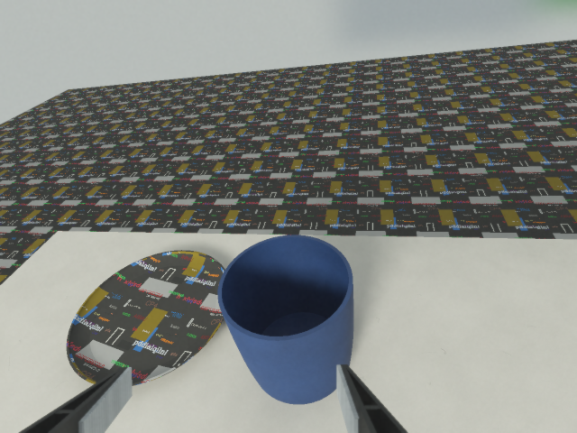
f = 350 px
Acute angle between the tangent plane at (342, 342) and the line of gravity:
1°
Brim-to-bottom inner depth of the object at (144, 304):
0.9 cm
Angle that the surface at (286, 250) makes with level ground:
90°
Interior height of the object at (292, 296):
9.7 cm
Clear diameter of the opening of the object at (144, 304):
16.7 cm
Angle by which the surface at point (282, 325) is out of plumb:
90°
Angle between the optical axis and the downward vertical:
53°
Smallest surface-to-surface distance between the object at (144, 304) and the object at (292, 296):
3.5 cm
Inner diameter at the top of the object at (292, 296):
9.4 cm
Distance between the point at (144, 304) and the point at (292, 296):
17.1 cm
